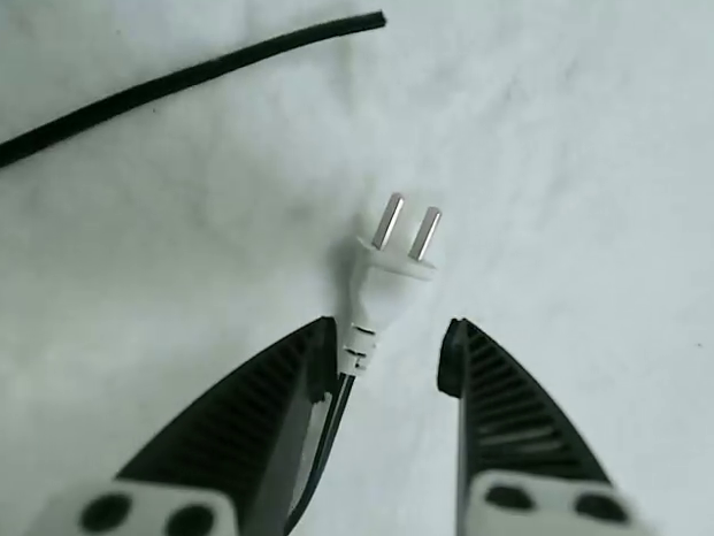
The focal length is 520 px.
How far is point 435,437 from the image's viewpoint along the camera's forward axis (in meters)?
0.157

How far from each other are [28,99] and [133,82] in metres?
0.025

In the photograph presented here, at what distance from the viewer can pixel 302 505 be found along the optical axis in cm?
15.4

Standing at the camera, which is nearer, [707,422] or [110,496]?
[110,496]

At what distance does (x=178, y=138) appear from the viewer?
0.444 feet

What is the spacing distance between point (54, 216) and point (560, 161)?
5.43 inches

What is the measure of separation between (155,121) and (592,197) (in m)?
0.124

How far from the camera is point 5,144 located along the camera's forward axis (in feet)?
0.422

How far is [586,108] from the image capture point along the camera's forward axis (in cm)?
14.9

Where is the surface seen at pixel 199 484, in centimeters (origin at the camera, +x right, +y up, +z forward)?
(-2.5, -3.4, 8.2)

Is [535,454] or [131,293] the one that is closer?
[535,454]

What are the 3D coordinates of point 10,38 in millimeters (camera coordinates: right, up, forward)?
(-84, 56, 127)

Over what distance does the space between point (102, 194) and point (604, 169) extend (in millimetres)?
139

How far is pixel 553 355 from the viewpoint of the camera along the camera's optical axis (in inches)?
6.24

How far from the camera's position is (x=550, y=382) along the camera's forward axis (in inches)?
6.30

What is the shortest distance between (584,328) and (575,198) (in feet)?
0.132

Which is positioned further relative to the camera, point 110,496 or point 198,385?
point 198,385

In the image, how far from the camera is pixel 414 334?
151mm

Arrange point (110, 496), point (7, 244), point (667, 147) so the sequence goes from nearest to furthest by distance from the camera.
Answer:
1. point (110, 496)
2. point (7, 244)
3. point (667, 147)

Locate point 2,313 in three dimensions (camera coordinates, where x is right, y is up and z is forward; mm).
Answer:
(-91, -12, 135)

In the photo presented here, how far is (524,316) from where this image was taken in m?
0.155

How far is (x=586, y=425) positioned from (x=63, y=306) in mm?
157

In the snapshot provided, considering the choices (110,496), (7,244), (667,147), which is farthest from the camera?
(667,147)
